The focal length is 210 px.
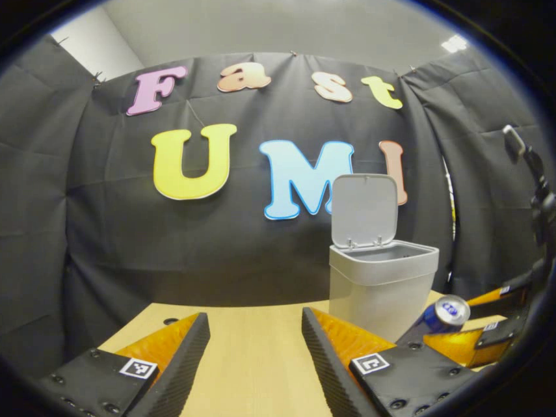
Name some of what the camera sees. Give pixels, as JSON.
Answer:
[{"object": "plain wall", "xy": [92, 47]}]

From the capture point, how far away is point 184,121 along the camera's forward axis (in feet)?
2.586

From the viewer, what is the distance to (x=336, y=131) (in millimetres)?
893

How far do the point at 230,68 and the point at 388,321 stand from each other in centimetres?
133.9

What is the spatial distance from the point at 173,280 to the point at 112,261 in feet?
1.027

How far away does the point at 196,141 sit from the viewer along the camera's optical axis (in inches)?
30.79

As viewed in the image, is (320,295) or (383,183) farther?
(320,295)

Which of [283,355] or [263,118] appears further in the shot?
[263,118]

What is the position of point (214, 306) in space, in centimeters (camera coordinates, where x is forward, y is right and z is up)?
(72.3, -24.8, -44.6)

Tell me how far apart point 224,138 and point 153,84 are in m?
0.629

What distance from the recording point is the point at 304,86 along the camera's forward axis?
909mm

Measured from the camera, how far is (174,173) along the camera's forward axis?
0.738 meters

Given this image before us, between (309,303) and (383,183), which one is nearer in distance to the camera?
(383,183)

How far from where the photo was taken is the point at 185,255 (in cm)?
71.8

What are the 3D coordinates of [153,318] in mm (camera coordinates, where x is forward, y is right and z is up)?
(550, -436, -448)

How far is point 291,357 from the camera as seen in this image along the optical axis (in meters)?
0.400

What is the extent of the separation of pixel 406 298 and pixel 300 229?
1.625 feet

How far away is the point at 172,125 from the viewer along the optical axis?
774mm
